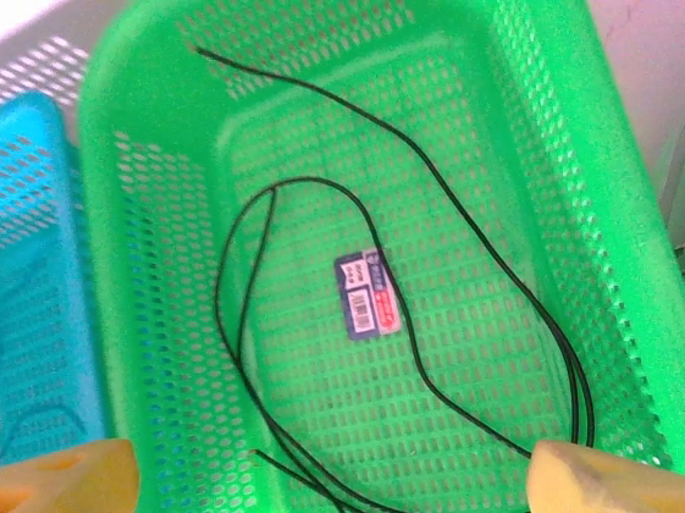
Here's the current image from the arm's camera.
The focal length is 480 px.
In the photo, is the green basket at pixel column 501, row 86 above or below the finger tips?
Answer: Above
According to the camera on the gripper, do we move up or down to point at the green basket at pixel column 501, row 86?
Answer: Up
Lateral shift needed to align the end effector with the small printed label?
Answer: 2.3 centimetres to the right
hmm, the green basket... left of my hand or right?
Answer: Right
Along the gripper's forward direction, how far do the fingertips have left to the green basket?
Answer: 22.5 centimetres
